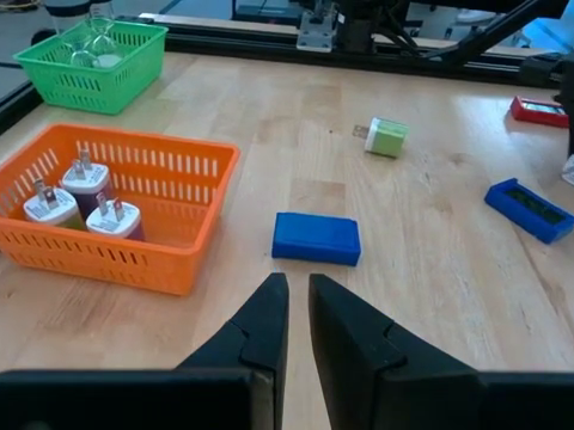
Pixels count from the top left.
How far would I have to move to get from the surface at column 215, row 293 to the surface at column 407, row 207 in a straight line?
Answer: 18 centimeters.
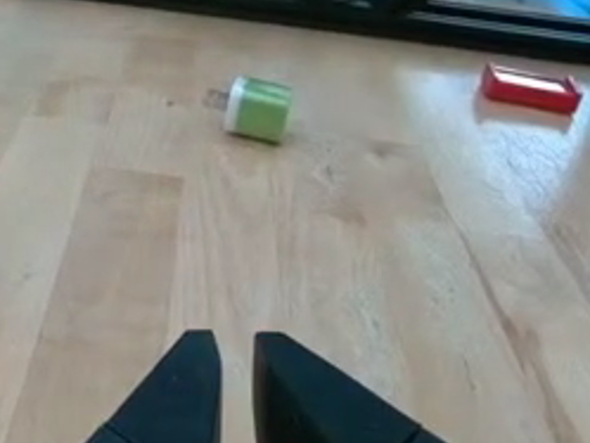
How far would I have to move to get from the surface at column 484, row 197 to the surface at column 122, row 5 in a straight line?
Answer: 34 centimeters.
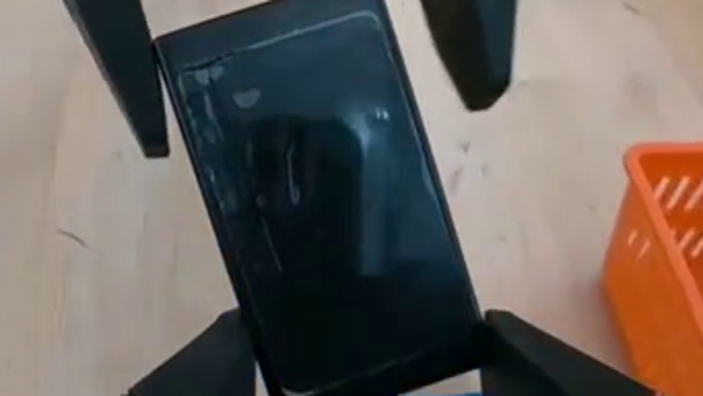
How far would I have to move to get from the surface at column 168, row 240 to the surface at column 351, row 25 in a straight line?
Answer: 16 centimeters.
